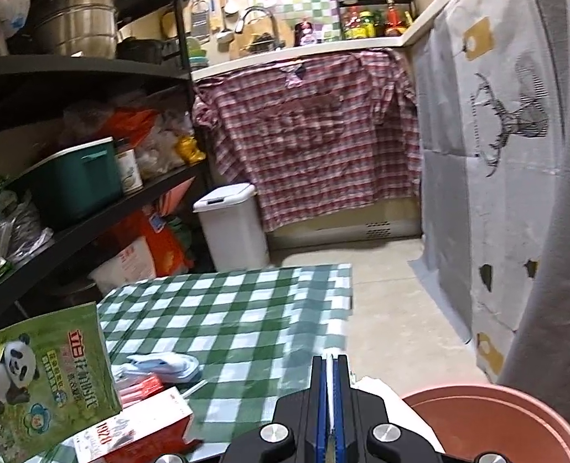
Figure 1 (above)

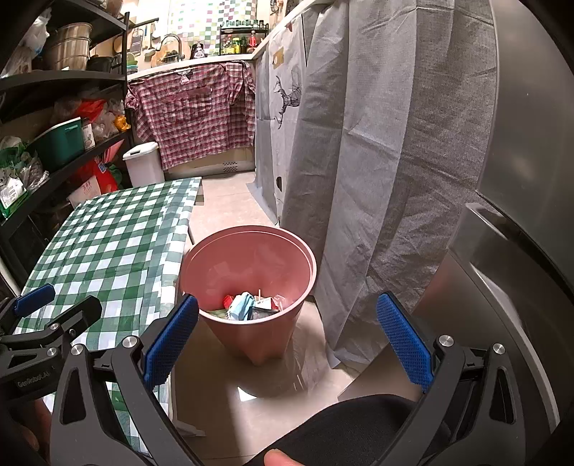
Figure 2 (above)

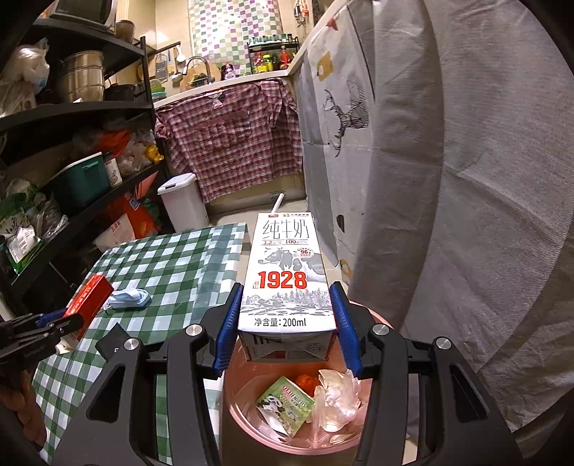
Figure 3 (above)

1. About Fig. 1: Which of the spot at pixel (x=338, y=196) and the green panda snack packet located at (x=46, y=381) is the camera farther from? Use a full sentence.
Ranking the spot at pixel (x=338, y=196) and the green panda snack packet located at (x=46, y=381) by depth, the farther comes out as the spot at pixel (x=338, y=196).
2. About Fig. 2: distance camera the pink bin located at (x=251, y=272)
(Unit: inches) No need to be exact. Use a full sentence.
The camera sees the pink bin located at (x=251, y=272) at a depth of 21 in.
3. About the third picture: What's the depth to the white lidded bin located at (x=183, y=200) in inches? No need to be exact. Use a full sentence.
The white lidded bin located at (x=183, y=200) appears at a camera distance of 41 in.
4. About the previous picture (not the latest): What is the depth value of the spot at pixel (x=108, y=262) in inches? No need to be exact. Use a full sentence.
Along the camera's viewing axis, the spot at pixel (x=108, y=262) is 13 in out.
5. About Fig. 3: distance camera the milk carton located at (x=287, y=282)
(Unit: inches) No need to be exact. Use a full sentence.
The milk carton located at (x=287, y=282) sits 4 in from the camera.
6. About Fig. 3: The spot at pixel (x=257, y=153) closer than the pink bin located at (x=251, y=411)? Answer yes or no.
No
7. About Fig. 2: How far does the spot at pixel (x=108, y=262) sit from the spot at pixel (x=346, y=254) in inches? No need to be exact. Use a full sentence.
In the real scene, the spot at pixel (x=346, y=254) and the spot at pixel (x=108, y=262) are separated by 18 in, point to point.
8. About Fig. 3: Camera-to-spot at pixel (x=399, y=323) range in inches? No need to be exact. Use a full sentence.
Seen from the camera, the spot at pixel (x=399, y=323) lies at a depth of 14 in.
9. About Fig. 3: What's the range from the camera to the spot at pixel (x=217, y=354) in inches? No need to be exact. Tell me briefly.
The spot at pixel (x=217, y=354) sits 3 in from the camera.
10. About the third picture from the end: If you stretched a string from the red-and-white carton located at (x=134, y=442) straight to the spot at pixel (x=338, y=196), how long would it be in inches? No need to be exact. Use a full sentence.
The vector from the red-and-white carton located at (x=134, y=442) to the spot at pixel (x=338, y=196) has a length of 45 in.
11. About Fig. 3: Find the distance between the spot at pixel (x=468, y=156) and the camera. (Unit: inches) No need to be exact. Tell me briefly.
The spot at pixel (x=468, y=156) sits 6 in from the camera.
